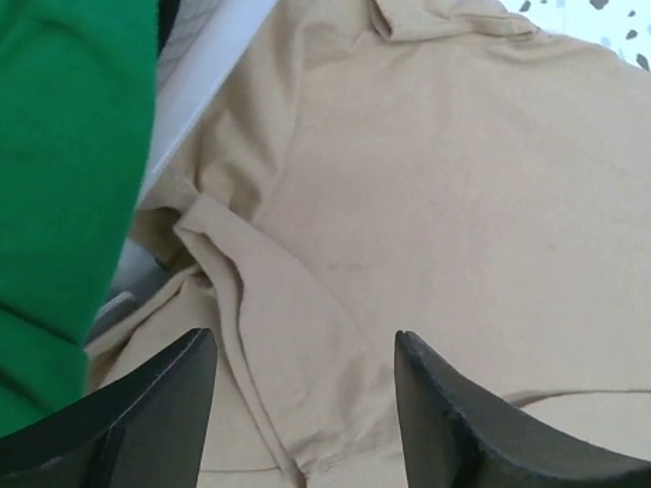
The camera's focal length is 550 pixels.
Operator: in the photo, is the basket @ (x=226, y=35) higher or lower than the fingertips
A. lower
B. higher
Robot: B
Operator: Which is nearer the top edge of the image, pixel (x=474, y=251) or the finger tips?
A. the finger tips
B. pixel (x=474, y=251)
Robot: B
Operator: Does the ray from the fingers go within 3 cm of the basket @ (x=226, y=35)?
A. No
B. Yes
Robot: A
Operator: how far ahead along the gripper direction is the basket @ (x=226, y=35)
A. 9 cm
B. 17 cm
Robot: A
